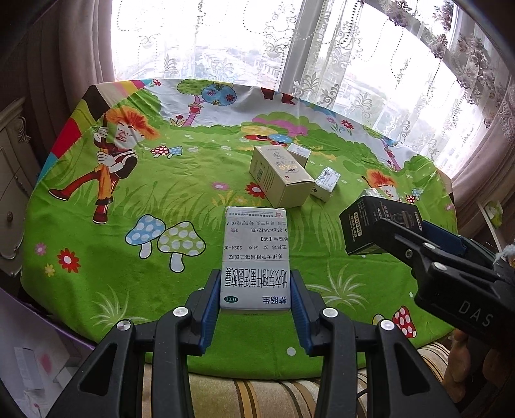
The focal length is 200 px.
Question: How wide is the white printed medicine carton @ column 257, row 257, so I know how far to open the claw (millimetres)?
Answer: A gripper closing on the white printed medicine carton @ column 257, row 257 needs an opening of about 39 millimetres.

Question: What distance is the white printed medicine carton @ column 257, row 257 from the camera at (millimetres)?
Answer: The range from the camera to the white printed medicine carton @ column 257, row 257 is 115 millimetres.

